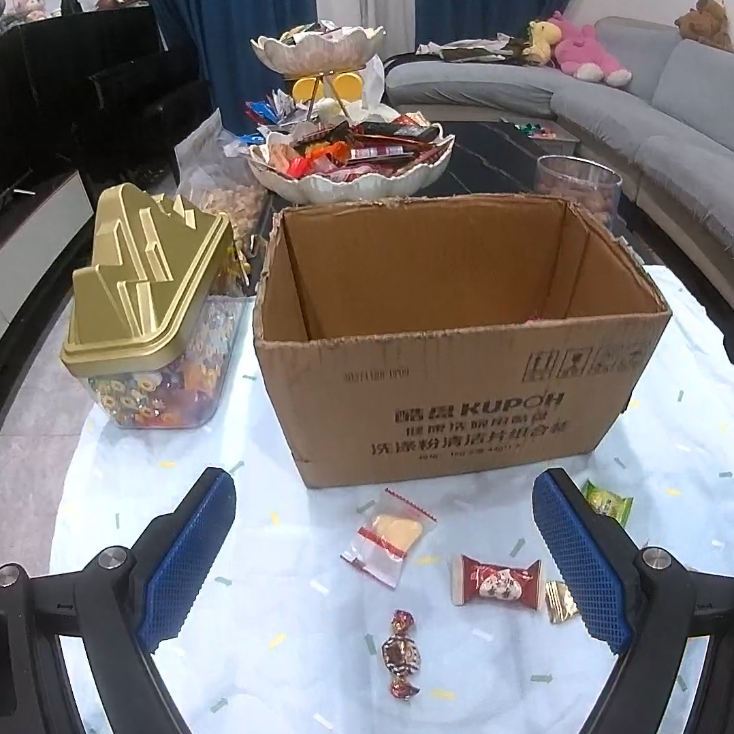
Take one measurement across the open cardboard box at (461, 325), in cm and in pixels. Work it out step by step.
Actual size ≈ 20.3 cm
Opposite edges: (451, 198), (474, 472)
Size in the image = √((474 − 451)² + (472 − 198)²) = 275 px
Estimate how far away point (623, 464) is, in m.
0.296
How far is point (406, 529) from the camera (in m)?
0.268
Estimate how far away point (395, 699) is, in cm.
19.4
